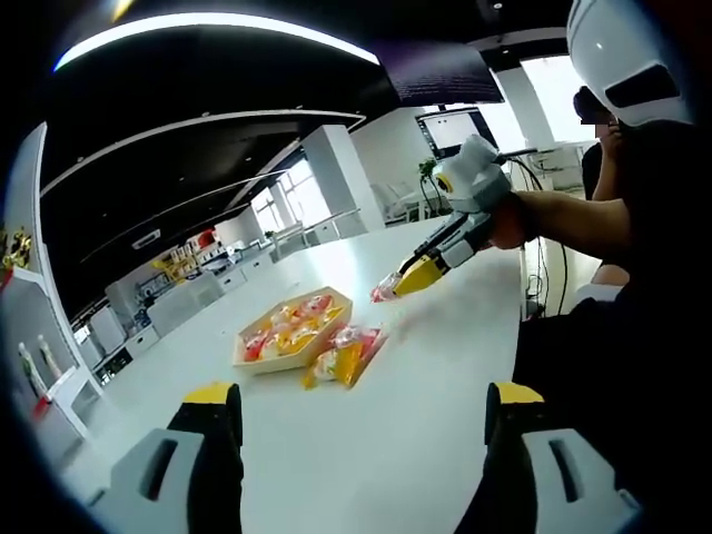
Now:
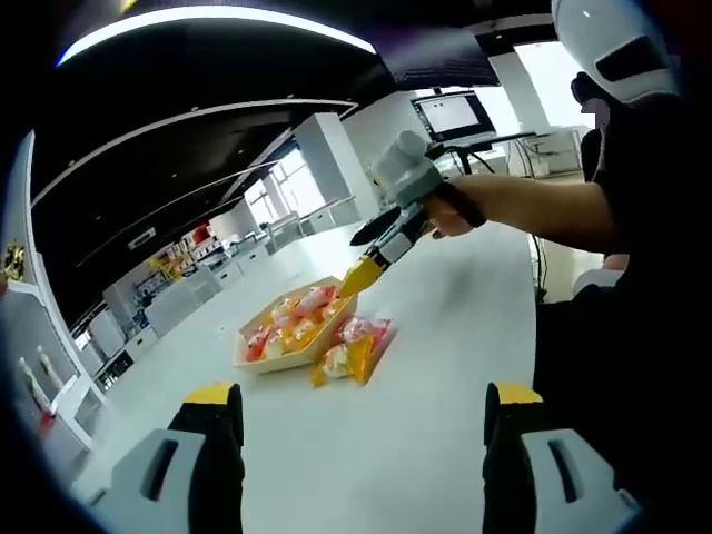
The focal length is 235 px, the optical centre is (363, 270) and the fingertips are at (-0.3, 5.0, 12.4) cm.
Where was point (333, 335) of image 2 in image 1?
[325, 341]
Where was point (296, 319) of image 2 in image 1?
[294, 325]
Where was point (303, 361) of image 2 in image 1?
[296, 363]
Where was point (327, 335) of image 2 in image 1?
[320, 341]
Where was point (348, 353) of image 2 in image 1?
[337, 357]
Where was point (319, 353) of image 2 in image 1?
[312, 357]
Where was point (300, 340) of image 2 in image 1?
[295, 345]
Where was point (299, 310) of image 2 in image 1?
[297, 317]
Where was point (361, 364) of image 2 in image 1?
[349, 368]
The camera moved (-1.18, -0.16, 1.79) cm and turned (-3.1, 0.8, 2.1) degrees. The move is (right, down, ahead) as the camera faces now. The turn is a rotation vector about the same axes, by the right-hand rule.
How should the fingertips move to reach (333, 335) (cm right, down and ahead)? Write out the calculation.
Same point in image 1: (325, 341)
Lens distortion: small
Corrected for the turn = (325, 341) rotated by (3.1, -0.8, -2.1) degrees = (325, 329)
Disparity in x = 325 − 333 = -8 px, too small to triangulate
Estimated depth ≈ 26.4 cm
Right of the camera ≈ -3.5 cm
Down from the camera ≈ 7.5 cm
From the fingertips = (right, down, depth) − fingertips = (-3.5, 7.5, 26.4) − (-0.3, 5.0, 12.4) = (-3.2, 2.5, 14.0) cm
Is that point where the fingertips would close? no
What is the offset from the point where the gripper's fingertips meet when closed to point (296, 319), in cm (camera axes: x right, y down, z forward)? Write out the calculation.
Same point in image 1: (294, 325)
Lens distortion: small
Corrected for the turn = (294, 325) rotated by (3.1, -0.8, -2.1) degrees = (293, 314)
Disparity in y = 314 − 319 = -5 px, too small to triangulate
Estimated depth ≈ 31.8 cm
Right of the camera ≈ -9.5 cm
Down from the camera ≈ 6.9 cm
From the fingertips = (right, down, depth) − fingertips = (-9.5, 6.9, 31.8) − (-0.3, 5.0, 12.4) = (-9.2, 1.9, 19.4) cm
Is that point where the fingertips would close? no
